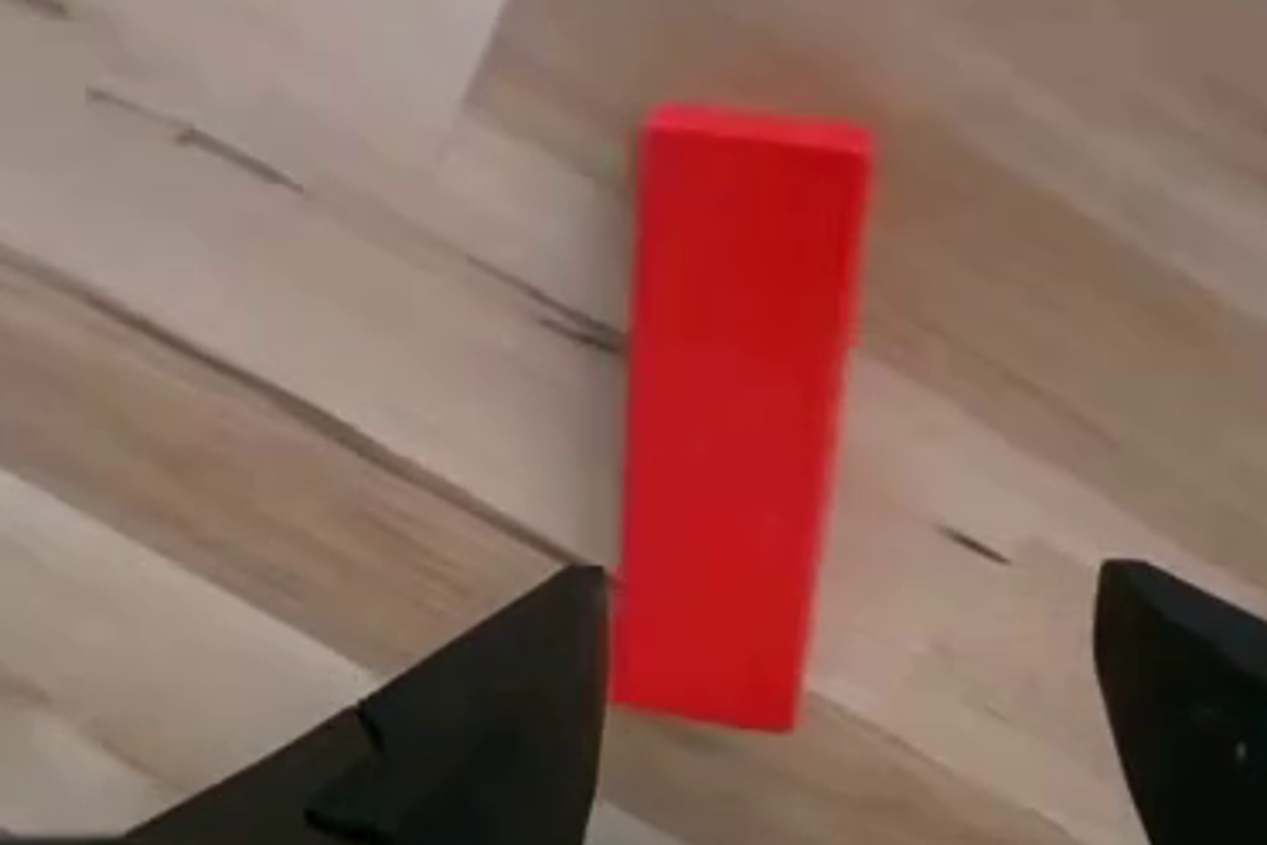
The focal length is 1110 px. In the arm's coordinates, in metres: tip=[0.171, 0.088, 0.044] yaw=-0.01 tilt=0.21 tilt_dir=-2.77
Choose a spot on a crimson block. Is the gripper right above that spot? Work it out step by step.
Crimson block: pixel (737, 417)
Where the gripper would land: (911, 373)
Gap right in the image ≈ -0.022 m
Gap up in the image ≈ 0.000 m
Image right, in the arm's axes = (cos(yaw), sin(yaw)) = (cos(-0.01), sin(-0.01)) = (1.000, -0.010)
Image up, in the arm's axes = (-sin(yaw), cos(yaw)) = (0.010, 1.000)
Move = gap right × image right + gap up × image up = -0.022 × (1.000, -0.010) + 0.000 × (0.010, 1.000) = (-0.022, 0.000) m
New position = tip + move = (0.171, 0.088) + (-0.022, 0.000) = (0.149, 0.088) m
Distance to move = √((-0.022)² + 0.000²) = 0.022 m
Lined up (within 0.02 m)? 0.022 ≥ 0.02, so no
